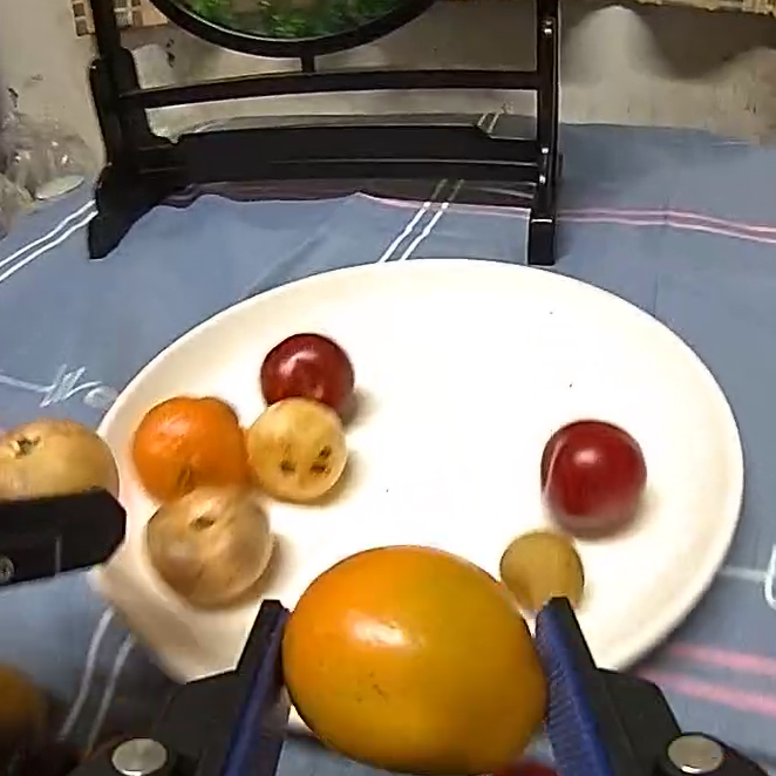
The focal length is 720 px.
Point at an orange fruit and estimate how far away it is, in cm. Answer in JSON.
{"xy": [407, 653], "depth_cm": 9.6}
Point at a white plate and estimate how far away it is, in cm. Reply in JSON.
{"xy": [472, 356], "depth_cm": 34.4}
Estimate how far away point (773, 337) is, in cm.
34.1
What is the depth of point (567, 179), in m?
0.523
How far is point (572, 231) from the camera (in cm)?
46.0
